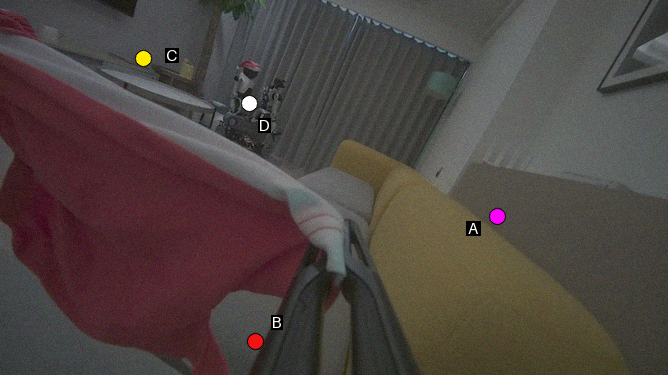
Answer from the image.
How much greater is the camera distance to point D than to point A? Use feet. 7.8 feet
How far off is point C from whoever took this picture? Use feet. 7.8 feet
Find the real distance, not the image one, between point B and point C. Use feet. 10.0 feet
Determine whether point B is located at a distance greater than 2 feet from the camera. no
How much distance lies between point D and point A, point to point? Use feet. 10.6 feet
